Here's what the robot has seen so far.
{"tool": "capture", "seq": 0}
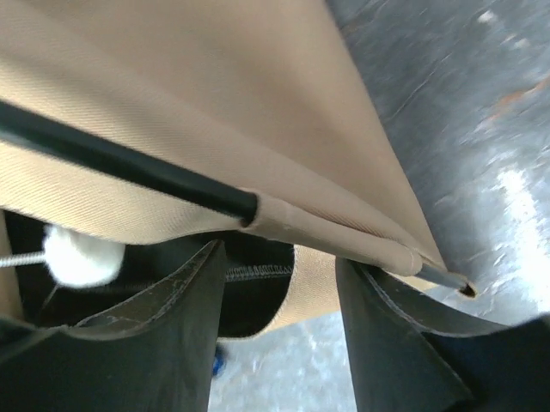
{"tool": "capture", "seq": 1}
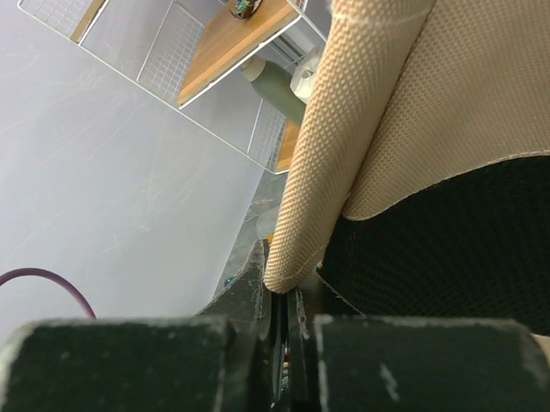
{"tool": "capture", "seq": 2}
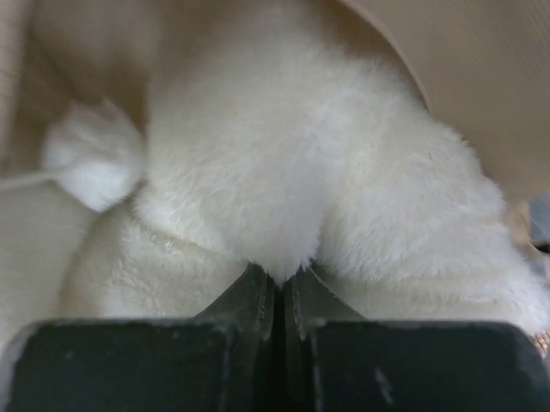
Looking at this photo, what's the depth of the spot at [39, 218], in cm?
13.2cm
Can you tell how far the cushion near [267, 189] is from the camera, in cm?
11.6cm
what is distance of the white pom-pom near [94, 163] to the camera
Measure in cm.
12.9cm
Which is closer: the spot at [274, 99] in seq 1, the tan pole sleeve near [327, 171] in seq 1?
the tan pole sleeve near [327, 171] in seq 1
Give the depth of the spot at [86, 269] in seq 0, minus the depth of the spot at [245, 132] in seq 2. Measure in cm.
7.4cm
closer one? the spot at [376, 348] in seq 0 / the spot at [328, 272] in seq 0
the spot at [376, 348] in seq 0
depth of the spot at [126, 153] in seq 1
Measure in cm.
69.5cm
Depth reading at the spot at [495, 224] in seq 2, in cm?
11.3cm
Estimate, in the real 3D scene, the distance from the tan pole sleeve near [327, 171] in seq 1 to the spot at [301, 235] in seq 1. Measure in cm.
1.7cm
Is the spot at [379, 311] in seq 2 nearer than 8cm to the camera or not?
no
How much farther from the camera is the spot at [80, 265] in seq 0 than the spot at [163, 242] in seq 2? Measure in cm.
6.6cm
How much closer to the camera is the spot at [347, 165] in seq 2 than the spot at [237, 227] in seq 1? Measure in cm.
71.4cm
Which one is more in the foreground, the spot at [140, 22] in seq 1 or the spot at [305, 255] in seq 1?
the spot at [305, 255] in seq 1
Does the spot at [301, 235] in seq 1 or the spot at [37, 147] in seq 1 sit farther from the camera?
the spot at [37, 147] in seq 1
